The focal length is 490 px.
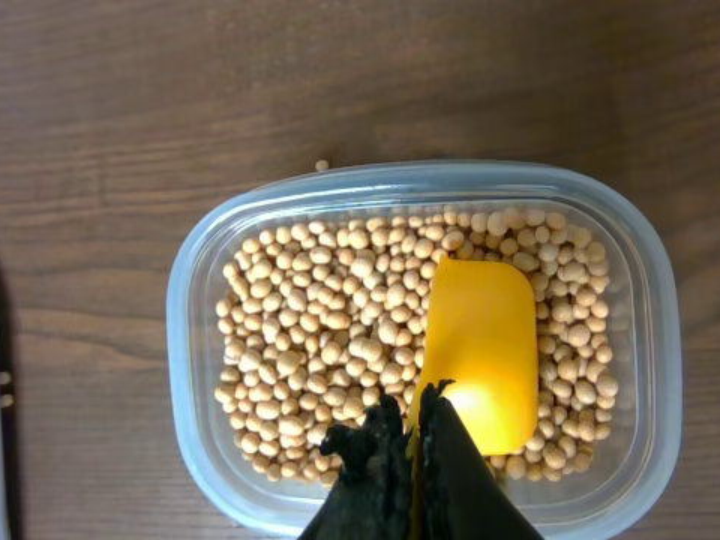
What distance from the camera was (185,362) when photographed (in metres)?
0.17

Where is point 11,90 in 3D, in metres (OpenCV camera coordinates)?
(-0.184, -0.095, 0.269)

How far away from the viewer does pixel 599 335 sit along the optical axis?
0.16 metres

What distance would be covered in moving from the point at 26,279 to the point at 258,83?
0.16m

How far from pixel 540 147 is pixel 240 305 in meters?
0.14

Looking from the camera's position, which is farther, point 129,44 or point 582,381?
point 129,44

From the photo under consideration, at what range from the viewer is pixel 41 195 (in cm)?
26.7

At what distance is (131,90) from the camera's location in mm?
252

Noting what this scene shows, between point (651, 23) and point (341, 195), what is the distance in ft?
0.51

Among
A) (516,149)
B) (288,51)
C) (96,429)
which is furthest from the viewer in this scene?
(96,429)

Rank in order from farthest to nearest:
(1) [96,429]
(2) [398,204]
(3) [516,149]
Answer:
1. (1) [96,429]
2. (3) [516,149]
3. (2) [398,204]

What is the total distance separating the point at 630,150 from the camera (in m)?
0.20

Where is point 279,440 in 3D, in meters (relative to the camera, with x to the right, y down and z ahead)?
(-0.029, 0.062, 0.179)

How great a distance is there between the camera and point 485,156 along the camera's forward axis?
212 millimetres

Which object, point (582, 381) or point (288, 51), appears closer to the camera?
point (582, 381)

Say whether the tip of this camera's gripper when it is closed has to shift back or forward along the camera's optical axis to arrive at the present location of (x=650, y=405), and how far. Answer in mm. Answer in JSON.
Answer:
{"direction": "forward", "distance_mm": 43}

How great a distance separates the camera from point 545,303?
6.58 inches

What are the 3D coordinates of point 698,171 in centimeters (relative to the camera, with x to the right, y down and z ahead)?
(14.1, -4.1, 19.1)

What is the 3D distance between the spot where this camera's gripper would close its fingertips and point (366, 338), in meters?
0.08

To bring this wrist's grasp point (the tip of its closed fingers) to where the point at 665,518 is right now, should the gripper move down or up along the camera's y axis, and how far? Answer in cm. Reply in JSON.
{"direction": "down", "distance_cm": 7.3}

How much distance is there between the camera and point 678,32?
191 mm

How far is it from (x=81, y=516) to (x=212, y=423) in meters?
0.16

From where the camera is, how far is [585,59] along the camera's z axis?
200 millimetres

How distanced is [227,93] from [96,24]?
0.08m

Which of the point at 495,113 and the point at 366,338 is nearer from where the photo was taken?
the point at 366,338

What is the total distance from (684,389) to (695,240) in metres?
0.06

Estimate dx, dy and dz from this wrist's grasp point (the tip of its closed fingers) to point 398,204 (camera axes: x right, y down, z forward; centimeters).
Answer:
(0.6, -5.6, 6.4)
